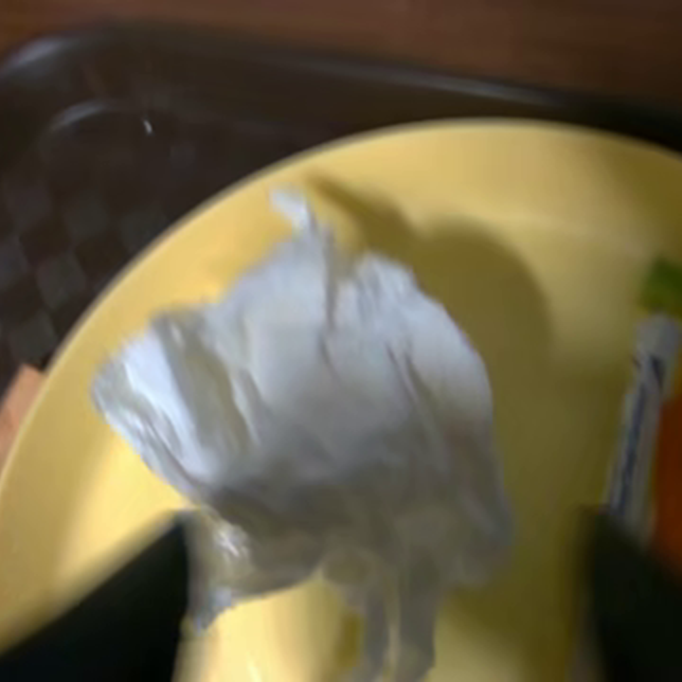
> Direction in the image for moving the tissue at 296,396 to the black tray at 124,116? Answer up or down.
up
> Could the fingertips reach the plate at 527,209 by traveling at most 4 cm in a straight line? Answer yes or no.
no
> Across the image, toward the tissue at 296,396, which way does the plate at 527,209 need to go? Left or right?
left
